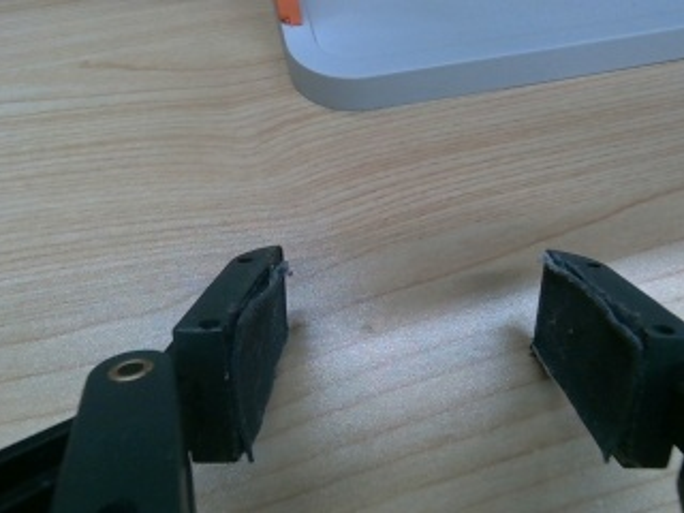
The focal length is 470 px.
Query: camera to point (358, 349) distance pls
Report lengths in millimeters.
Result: It's about 107 mm away.
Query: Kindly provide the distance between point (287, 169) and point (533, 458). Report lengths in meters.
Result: Approximately 0.096 m.
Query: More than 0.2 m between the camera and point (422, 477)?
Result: no
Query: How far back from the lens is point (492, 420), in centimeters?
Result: I'd say 9.8 cm.
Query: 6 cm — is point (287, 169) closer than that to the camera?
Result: no
